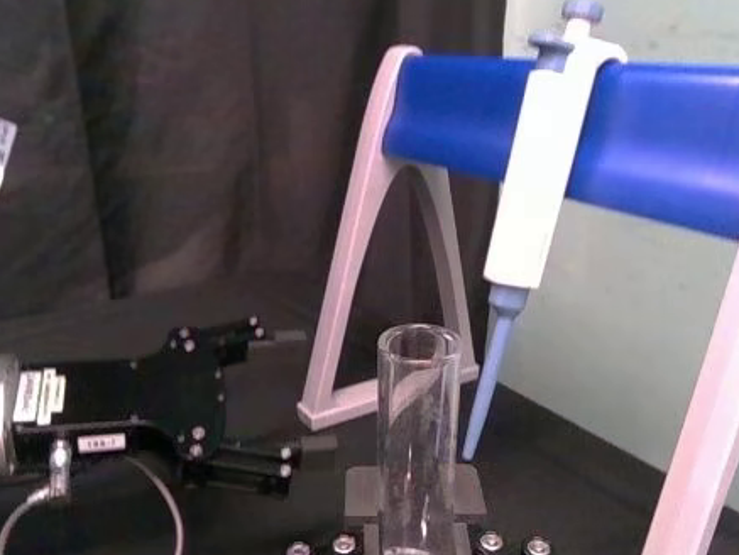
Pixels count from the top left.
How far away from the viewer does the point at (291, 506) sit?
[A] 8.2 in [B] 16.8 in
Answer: B
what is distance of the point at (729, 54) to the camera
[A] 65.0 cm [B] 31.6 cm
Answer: A
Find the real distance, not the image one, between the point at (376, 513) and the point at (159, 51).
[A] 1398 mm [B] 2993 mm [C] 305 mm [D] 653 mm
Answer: D
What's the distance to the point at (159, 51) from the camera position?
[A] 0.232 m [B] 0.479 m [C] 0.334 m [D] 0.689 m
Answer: D
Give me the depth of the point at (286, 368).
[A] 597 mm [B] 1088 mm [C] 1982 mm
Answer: A
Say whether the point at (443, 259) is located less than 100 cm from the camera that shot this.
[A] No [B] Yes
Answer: B
